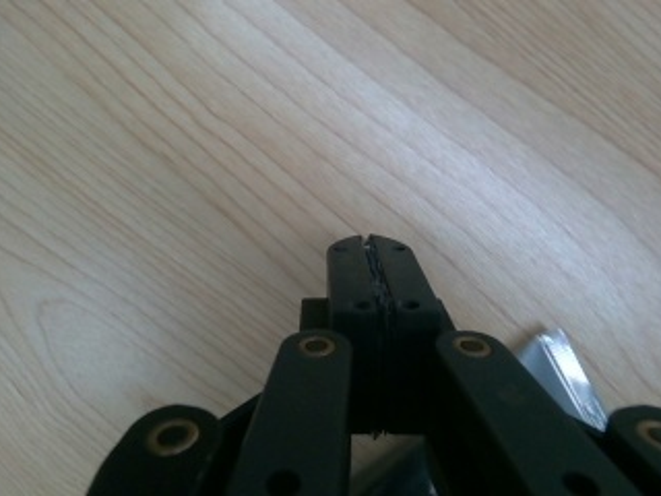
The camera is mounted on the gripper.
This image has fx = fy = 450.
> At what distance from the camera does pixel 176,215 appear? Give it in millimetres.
That's 127 mm.
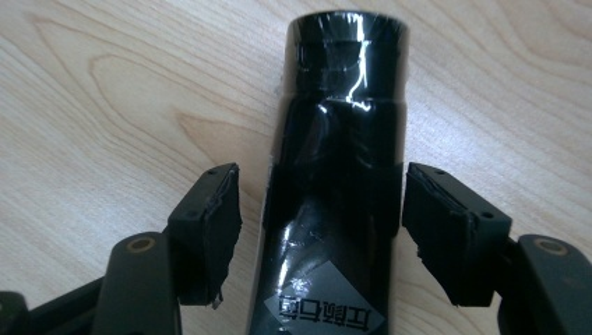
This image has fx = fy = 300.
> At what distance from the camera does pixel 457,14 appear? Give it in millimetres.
That's 117 mm.
